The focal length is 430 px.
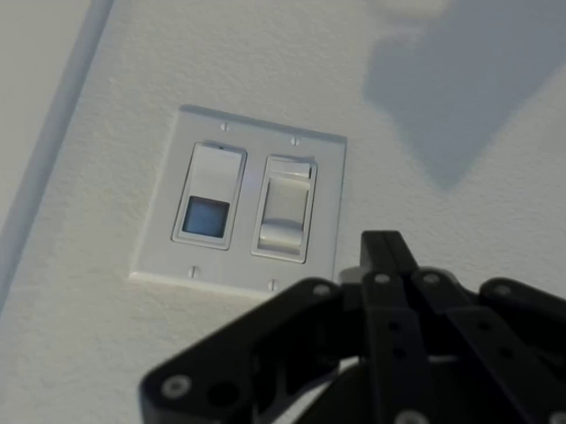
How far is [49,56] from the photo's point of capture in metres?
0.281

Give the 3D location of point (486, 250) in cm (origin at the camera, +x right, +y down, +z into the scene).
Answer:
(13.7, 2.6, 28.7)

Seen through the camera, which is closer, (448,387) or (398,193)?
(448,387)

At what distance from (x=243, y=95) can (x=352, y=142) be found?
0.082 metres

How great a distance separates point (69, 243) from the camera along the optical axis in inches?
9.73

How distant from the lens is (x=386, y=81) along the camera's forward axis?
12.82 inches

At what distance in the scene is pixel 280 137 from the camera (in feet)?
0.946

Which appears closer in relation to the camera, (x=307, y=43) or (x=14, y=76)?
(x=14, y=76)

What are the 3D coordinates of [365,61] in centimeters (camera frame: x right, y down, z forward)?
(6.3, -11.6, 32.9)

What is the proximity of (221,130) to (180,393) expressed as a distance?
21.9 cm

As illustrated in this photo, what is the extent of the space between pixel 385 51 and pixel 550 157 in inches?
5.96

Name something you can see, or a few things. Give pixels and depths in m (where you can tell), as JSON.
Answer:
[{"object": "white wall plate", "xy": [249, 194], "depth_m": 0.269}, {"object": "rocker switch", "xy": [213, 171], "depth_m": 0.271}, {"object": "slider switch", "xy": [286, 203], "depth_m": 0.271}, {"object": "small dark window", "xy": [206, 217]}]

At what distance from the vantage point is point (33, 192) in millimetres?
253

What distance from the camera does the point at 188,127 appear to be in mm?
282

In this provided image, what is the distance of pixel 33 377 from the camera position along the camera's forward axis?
221 millimetres

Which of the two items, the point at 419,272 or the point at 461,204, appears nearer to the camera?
the point at 419,272

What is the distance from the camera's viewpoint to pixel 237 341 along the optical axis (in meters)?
0.099

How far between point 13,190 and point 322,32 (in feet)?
0.775
